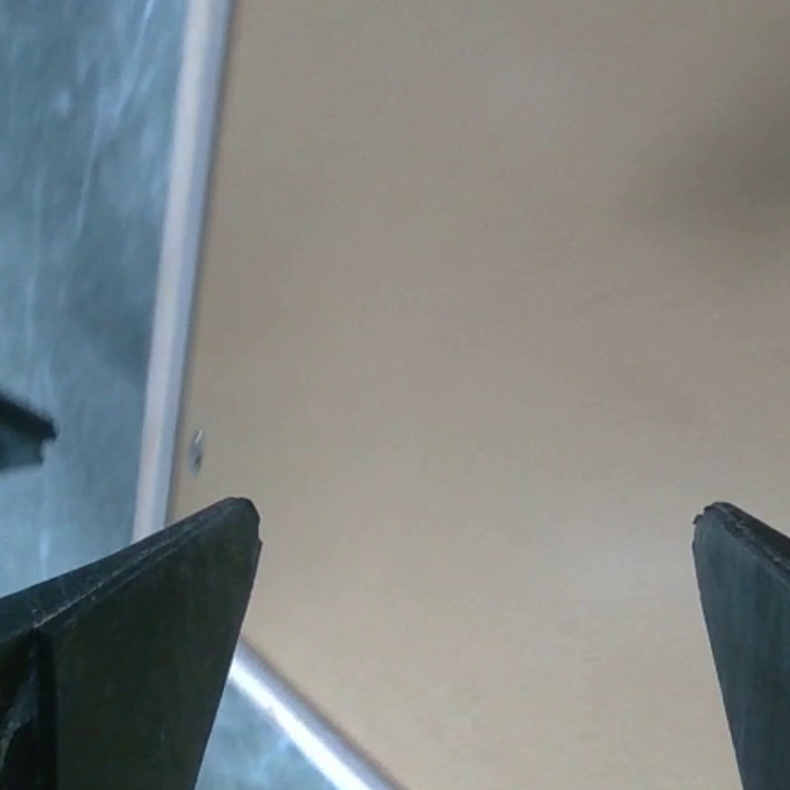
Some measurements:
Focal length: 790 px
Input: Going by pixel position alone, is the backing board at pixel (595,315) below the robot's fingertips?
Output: No.
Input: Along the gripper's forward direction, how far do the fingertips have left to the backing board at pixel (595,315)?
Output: Approx. 10.3 cm.
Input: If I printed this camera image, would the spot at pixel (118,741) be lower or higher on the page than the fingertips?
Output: Lower.
